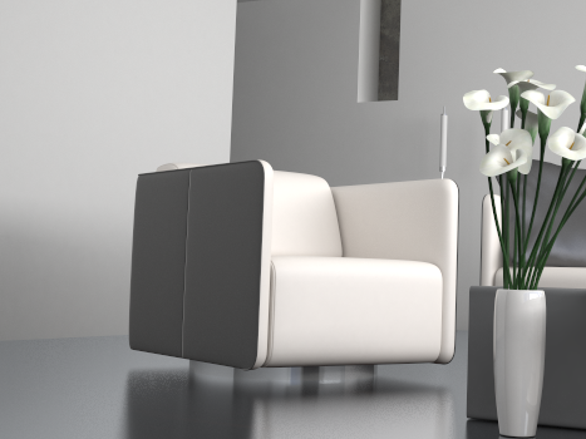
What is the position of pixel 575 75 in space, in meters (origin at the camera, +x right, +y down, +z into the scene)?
(1.71, -0.87, 6.58)

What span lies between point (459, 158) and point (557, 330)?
4.54 metres

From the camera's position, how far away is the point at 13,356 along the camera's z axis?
4059 millimetres

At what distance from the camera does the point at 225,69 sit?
6.17m

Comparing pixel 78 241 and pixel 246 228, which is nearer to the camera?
pixel 246 228

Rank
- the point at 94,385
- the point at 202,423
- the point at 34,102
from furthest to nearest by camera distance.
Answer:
the point at 34,102, the point at 94,385, the point at 202,423

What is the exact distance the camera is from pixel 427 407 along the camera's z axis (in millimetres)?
2834

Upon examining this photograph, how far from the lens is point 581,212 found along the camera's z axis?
4308 millimetres

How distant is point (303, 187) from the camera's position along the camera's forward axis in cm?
405

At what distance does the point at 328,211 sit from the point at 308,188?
0.11 meters

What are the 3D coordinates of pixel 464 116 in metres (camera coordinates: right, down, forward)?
(1.10, -0.66, 6.97)

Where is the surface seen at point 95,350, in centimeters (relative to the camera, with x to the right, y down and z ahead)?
(-77, 51, 445)

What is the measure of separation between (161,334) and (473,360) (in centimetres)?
139

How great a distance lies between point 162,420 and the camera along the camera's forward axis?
2.47m

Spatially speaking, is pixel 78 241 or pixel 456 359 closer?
pixel 456 359

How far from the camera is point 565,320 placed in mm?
2493

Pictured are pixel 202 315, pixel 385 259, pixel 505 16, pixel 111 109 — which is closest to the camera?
pixel 202 315

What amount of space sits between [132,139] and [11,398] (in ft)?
9.32

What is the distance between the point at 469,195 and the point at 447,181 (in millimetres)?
3358

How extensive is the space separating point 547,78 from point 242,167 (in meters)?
3.84

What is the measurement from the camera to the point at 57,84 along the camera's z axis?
5.11 m

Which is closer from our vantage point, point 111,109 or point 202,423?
point 202,423

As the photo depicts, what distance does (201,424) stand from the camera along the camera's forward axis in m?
2.43
